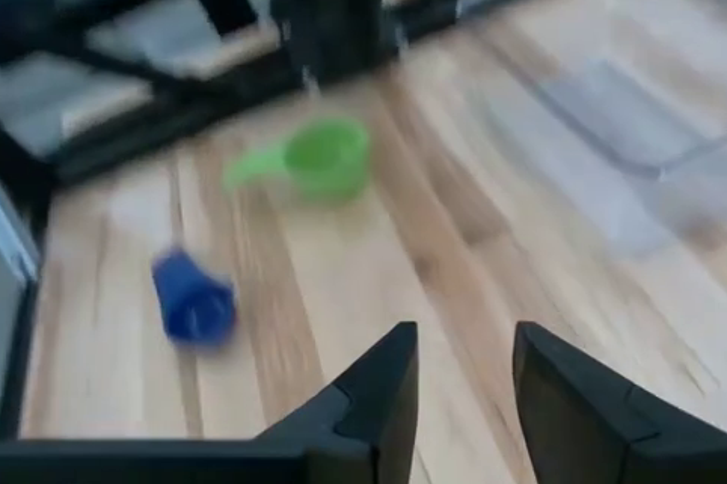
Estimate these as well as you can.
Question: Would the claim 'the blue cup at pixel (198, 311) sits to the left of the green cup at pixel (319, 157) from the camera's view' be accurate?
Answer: Yes.

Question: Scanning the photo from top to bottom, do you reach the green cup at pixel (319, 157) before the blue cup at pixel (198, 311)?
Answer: Yes.

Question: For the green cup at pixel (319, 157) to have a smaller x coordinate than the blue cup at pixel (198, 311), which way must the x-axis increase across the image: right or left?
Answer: Left.

